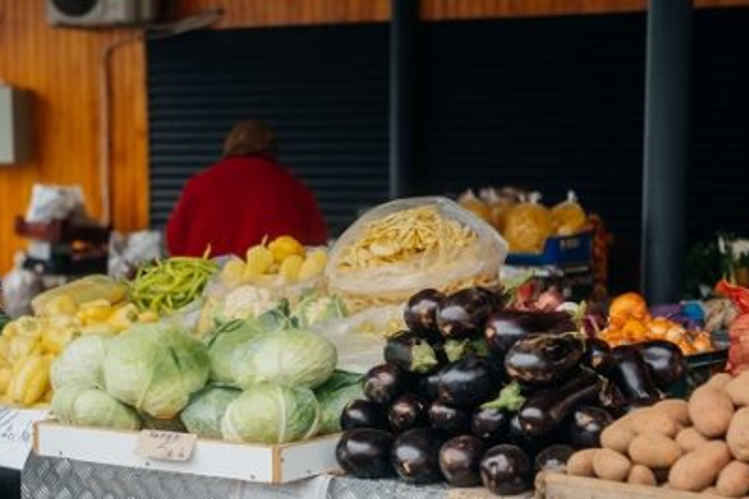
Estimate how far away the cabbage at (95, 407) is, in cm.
440.2
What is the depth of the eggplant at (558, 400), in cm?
389.8
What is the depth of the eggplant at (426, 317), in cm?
425.0
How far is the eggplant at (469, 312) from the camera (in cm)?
416.8
